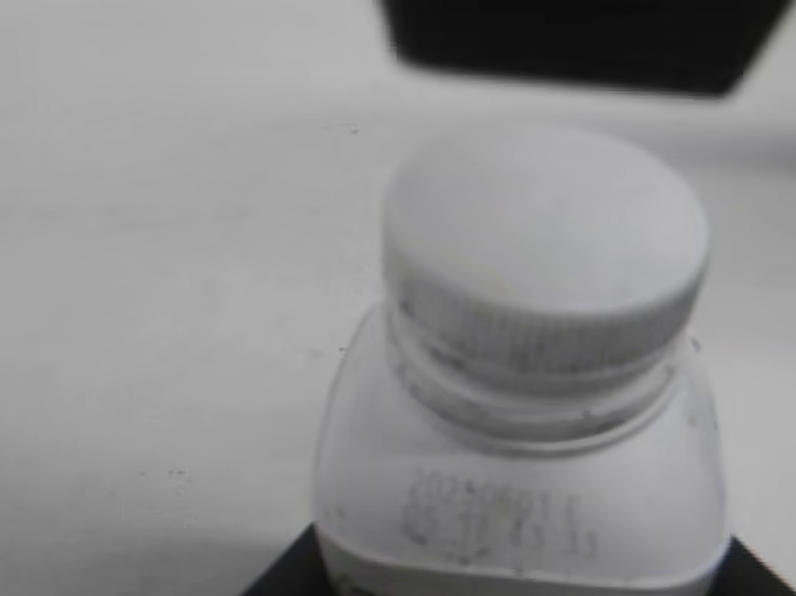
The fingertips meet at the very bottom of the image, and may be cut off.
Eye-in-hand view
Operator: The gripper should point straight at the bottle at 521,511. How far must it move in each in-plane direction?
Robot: 0 mm right and 27 mm up
